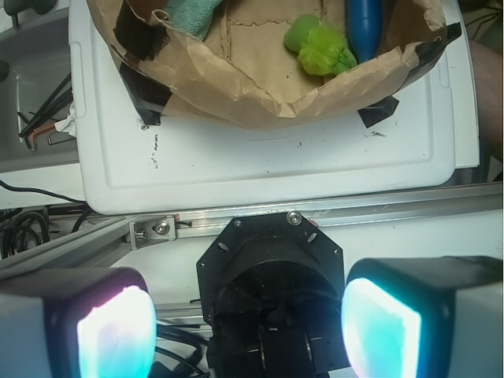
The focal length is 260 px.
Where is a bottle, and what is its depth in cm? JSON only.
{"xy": [363, 24], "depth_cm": 23.0}
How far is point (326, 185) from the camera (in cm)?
25.4
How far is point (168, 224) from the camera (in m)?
0.250
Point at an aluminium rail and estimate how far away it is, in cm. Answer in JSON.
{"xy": [355, 213], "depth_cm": 25.7}
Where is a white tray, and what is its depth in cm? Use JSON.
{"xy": [267, 161], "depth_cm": 25.7}
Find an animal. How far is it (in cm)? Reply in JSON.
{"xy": [320, 44], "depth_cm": 22.3}
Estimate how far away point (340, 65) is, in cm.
22.7
